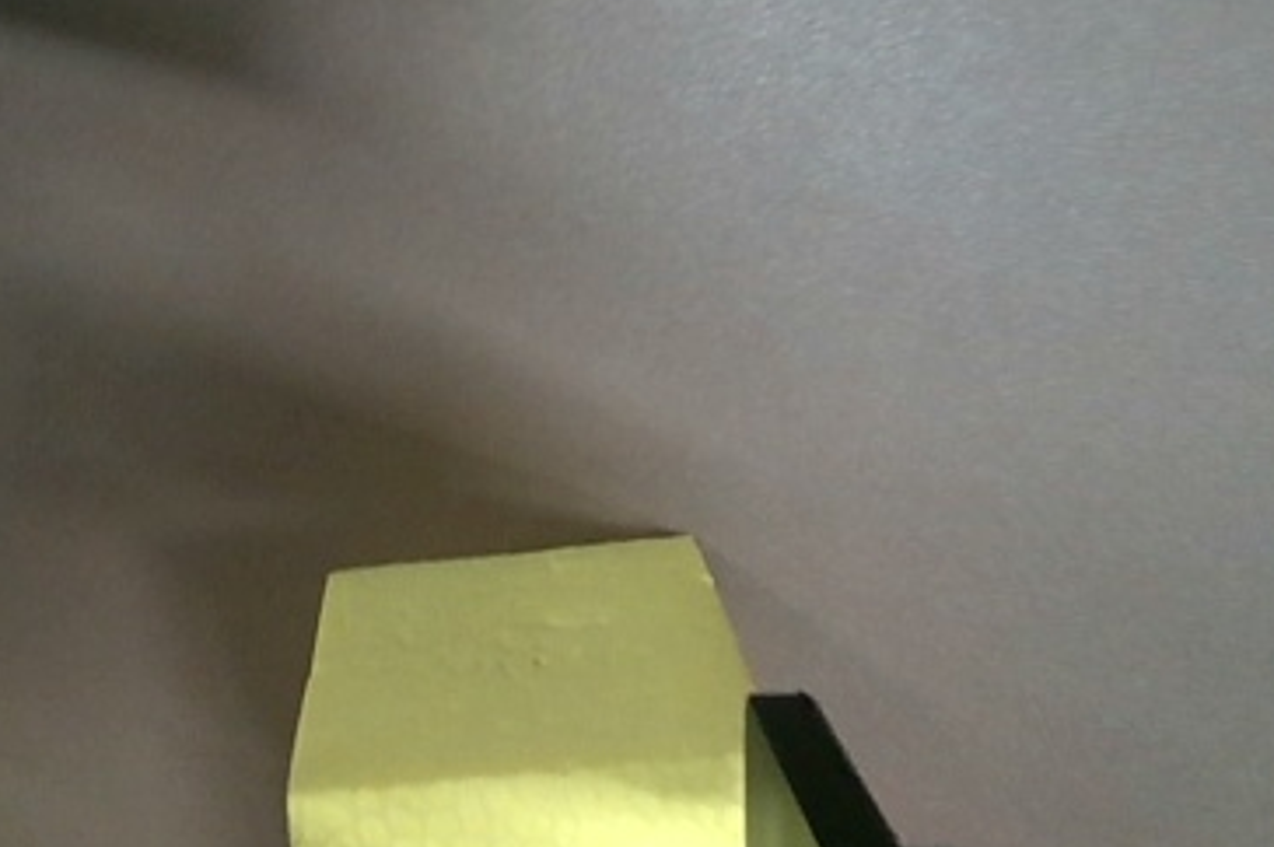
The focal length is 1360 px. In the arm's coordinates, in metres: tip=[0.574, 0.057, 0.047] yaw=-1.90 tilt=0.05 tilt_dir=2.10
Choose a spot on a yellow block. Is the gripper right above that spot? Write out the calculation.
Yellow block: at (519, 796)
Going straight down, the gripper lands at: (362, 640)
Offset right in the image ≈ 0.021 m
Offset up in the image ≈ -0.005 m
Image right, in the arm's axes = (cos(yaw), sin(yaw)) = (cos(-1.90), sin(-1.90)) = (-0.323, -0.946)
Image up, in the arm's axes = (-sin(yaw), cos(yaw)) = (0.946, -0.323)
Move = offset right * image right + offset up * image up = 0.021 * (-0.323, -0.946) + (-0.005) * (0.946, -0.323) = (-0.012, -0.018) m
Target = tip + move = (0.574, 0.057) + (-0.012, -0.018) = (0.562, 0.039) m
Length of the move = sqrt((-0.012)^2 + (-0.018)^2) = 0.022 m
Lined up (within 0.02 m)? 0.022 >= 0.02, so no
